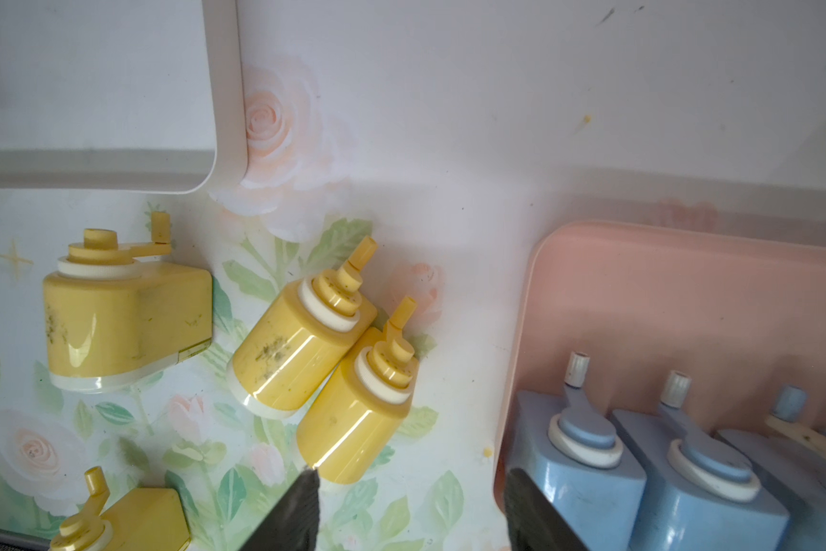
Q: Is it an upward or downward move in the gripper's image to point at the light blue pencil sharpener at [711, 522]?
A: down
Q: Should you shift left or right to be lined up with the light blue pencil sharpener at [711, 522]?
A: right
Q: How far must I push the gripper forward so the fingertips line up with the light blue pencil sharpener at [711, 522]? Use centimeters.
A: 3 cm
